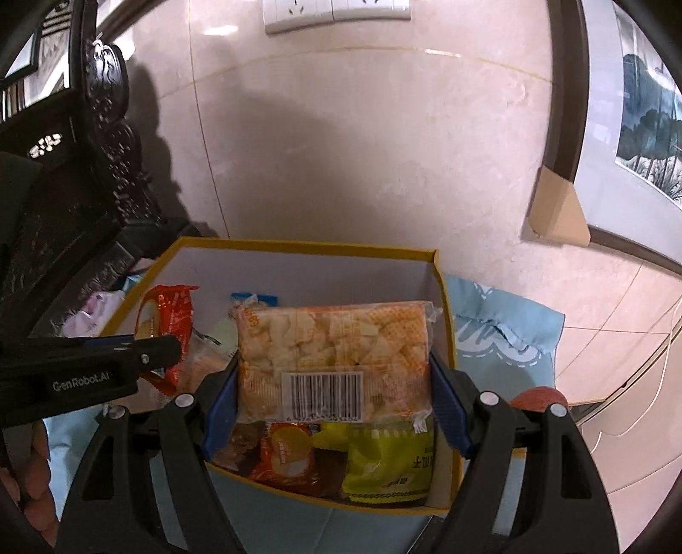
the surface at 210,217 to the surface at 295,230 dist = 16.8 centimetres
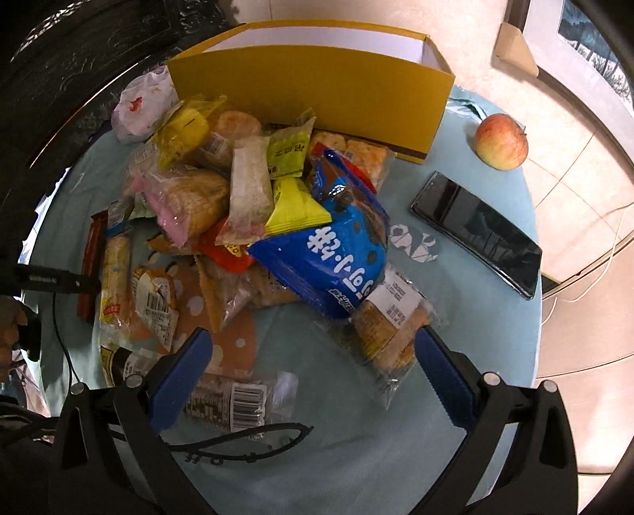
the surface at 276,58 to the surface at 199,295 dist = 23.0 centimetres
